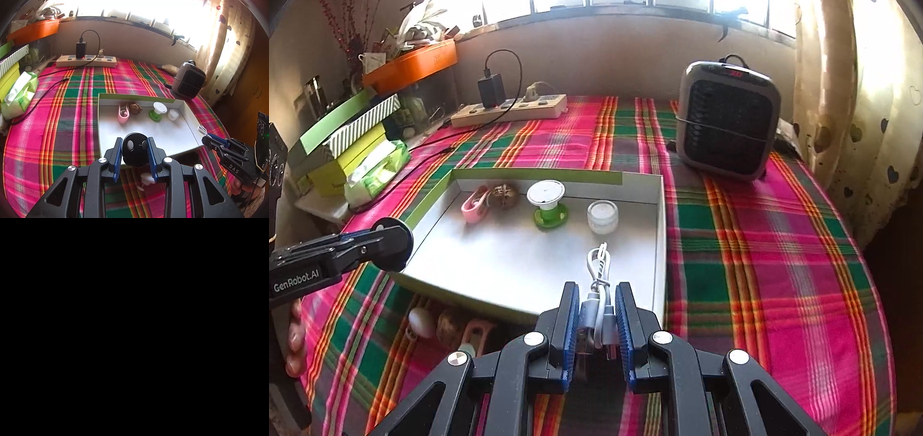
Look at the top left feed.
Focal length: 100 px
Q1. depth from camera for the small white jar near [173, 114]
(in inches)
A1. 9.9

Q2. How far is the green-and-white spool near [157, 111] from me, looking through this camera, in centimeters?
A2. 23.2

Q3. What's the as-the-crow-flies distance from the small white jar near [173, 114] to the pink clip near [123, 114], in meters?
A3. 0.128

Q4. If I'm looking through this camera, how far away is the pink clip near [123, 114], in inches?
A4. 8.5

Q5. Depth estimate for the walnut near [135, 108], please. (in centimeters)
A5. 21.9

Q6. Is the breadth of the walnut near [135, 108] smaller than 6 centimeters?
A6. Yes.

